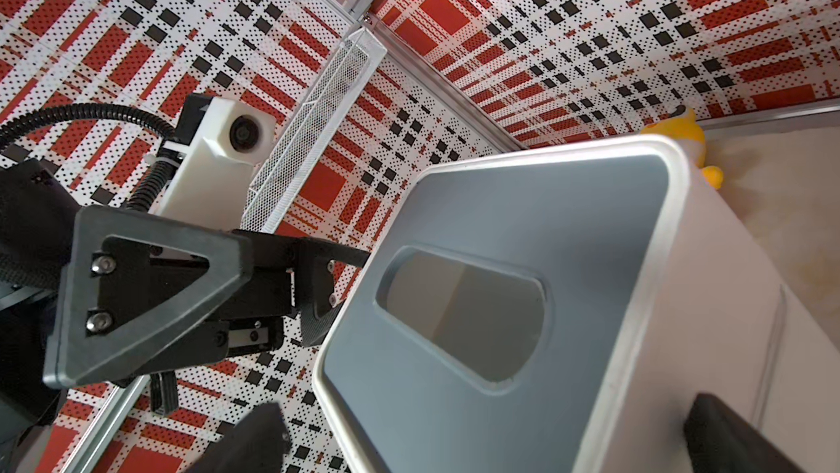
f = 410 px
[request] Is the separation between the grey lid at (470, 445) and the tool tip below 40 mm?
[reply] yep
